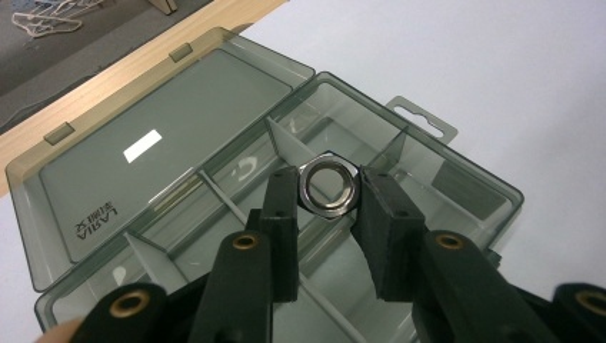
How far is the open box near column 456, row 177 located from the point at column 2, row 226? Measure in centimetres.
Estimated: 29.7 centimetres.
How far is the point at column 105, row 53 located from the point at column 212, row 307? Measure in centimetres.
Estimated: 172.4 centimetres.
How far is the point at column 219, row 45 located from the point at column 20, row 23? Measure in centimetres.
Estimated: 201.5 centimetres.
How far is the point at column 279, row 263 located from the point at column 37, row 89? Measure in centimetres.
Estimated: 175.2 centimetres.
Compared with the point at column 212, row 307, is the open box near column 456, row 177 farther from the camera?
yes
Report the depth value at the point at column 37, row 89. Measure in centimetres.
The camera is 134.1 centimetres from the point at column 37, row 89.
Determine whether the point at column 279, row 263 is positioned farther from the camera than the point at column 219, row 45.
no
